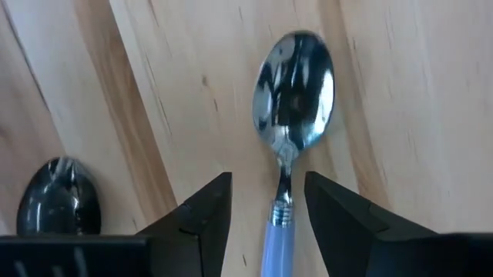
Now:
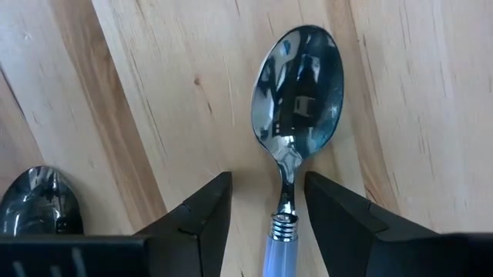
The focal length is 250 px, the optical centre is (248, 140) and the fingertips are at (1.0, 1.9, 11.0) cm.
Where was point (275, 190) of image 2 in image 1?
[274, 179]
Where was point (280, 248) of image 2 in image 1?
[278, 233]
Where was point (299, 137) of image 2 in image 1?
[295, 131]
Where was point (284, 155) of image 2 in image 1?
[282, 147]
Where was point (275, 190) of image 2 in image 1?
[274, 178]
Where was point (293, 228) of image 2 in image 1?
[290, 212]
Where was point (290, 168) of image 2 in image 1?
[287, 160]
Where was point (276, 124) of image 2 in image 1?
[275, 118]
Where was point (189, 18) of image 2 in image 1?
[198, 25]
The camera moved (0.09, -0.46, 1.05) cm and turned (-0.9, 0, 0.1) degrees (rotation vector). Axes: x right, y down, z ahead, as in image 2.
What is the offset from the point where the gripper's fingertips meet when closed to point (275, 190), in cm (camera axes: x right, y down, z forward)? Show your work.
In image 1: (274, 179)
Lens distortion: small
With the camera's turn undone = (274, 179) rotated by (0.9, 0, -0.1) degrees = (274, 175)
Shift in y = 175 - 190 = -15 px
Pixels from centre = 175 - 140 = 35 px
Depth = (focal length × move down - pixels from centre × move ahead) / shift = (250 × (-0.46) - 35 × 1.05) / (-15) = (-115 - 36.75) / (-15) = -151.75 / (-15) = 10.1 cm
Right of the camera = (x - centre x) × depth / focal length = (275 - 248) × 10.1 / 250 = 1.1 cm
Down from the camera = (y - centre y) × depth / focal length = (190 - 140) × 10.1 / 250 = 2.0 cm
Offset = (right, down, depth) - fingertips = (1.1, 2.0, 10.1) - (1.0, 1.9, 11.0) = (0.1, 0.1, -0.9) cm
Between the fingers? yes
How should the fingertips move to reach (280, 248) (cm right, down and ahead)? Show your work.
In image 1: (278, 233)
Lens distortion: small
With the camera's turn undone = (278, 233) rotated by (0.9, 0, -0.1) degrees = (278, 229)
Shift in y = 229 - 248 = -19 px
Pixels from centre = 229 - 140 = 89 px
Depth = (focal length × move down - pixels from centre × move ahead) / shift = (250 × (-0.46) - 89 × 1.05) / (-19) = (-115 - 93.45) / (-19) = -208.45 / (-19) = 11.0 cm
Right of the camera = (x - centre x) × depth / focal length = (280 - 248) × 11.0 / 250 = 1.4 cm
Down from the camera = (y - centre y) × depth / focal length = (248 - 140) × 11.0 / 250 = 4.8 cm
Offset = (right, down, depth) - fingertips = (1.4, 4.8, 11.0) - (1.0, 1.9, 11.0) = (0.4, 2.9, 0.0) cm
Between the fingers? no
